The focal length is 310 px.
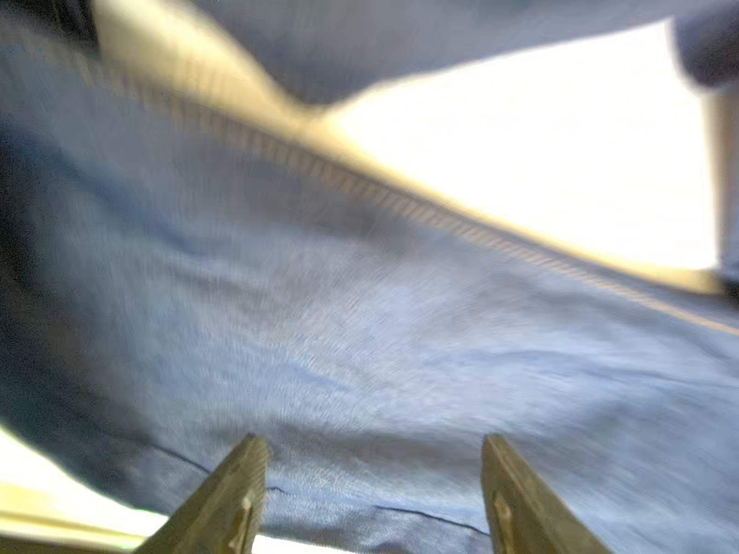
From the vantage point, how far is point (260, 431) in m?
0.180

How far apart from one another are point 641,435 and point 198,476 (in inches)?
10.59

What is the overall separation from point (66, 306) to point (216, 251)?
0.256 ft

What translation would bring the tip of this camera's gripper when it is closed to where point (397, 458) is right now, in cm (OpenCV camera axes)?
(1.6, 5.3, 9.5)

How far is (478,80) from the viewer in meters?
0.128

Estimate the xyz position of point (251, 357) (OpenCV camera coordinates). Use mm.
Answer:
(-62, 40, 164)

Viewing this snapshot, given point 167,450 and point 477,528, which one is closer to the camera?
point 167,450

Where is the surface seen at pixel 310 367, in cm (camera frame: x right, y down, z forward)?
(-3.1, 4.5, 16.7)

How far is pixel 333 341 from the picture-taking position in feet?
0.532

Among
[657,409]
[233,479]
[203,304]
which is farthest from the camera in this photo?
[657,409]

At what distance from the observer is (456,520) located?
0.210m

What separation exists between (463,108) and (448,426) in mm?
158

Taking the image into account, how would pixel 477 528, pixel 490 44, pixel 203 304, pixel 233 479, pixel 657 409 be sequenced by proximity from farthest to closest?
pixel 477 528, pixel 657 409, pixel 203 304, pixel 490 44, pixel 233 479

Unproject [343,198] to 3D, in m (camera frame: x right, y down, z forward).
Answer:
(-0.012, -0.034, 0.141)

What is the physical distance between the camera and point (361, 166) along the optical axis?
5.40 inches

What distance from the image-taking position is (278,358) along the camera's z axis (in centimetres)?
16.5

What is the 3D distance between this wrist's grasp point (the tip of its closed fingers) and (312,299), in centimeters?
7.8

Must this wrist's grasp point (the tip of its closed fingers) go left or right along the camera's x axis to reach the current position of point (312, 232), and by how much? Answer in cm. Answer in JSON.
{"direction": "left", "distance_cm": 2.7}

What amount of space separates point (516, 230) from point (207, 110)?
0.474 ft

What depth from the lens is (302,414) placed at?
0.177 m

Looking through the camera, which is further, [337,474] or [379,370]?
[337,474]

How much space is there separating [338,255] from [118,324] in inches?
4.50

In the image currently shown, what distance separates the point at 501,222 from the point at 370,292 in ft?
0.230

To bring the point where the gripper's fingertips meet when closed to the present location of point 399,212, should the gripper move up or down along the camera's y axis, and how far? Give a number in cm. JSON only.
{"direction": "up", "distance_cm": 7.8}

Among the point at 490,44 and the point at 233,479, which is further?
the point at 490,44

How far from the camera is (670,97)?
132mm

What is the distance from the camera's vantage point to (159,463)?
7.21 inches
